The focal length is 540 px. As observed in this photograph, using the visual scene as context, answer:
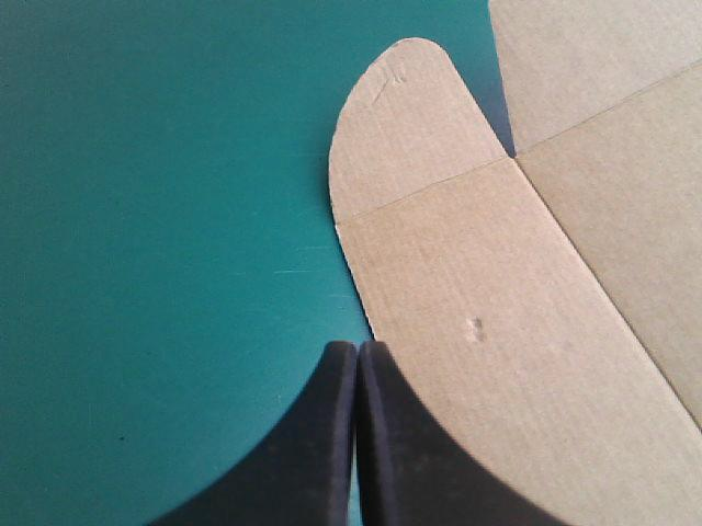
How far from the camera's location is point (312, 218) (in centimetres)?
28.9

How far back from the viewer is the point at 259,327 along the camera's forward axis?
0.829 ft

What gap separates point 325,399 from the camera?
9.2cm

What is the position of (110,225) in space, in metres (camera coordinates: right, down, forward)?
(-0.125, -0.007, 0.285)

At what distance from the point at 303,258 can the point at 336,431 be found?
0.640 ft

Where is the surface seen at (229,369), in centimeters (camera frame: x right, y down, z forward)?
(-5.3, 5.8, 24.0)

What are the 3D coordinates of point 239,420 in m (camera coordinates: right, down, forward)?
(-0.046, 0.076, 0.227)

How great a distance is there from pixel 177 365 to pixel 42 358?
0.197ft

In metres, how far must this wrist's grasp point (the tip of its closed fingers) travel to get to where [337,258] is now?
0.154

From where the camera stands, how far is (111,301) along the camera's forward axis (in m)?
0.259

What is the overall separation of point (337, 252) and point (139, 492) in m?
0.135

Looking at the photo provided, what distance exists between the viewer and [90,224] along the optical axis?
0.285 meters

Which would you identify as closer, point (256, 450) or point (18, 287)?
point (256, 450)

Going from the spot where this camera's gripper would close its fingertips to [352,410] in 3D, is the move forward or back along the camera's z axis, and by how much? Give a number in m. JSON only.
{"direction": "back", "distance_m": 0.027}

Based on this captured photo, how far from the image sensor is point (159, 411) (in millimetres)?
229

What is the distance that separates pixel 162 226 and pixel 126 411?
0.097 meters

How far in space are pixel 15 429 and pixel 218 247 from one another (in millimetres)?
115

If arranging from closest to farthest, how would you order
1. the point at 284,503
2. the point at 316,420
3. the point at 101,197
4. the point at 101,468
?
the point at 284,503 → the point at 316,420 → the point at 101,468 → the point at 101,197

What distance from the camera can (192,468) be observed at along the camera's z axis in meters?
0.216

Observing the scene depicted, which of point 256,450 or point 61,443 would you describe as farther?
point 61,443

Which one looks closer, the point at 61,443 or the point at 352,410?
the point at 352,410

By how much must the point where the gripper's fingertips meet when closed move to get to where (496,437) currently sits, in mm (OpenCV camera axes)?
(58, 50, 101)

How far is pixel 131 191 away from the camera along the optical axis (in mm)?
298

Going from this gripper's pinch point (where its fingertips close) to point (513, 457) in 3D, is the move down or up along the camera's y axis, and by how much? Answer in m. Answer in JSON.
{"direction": "down", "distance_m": 0.056}

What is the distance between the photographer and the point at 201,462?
21.7 cm

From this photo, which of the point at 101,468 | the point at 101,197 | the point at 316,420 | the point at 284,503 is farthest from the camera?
the point at 101,197

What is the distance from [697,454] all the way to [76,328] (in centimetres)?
27.0
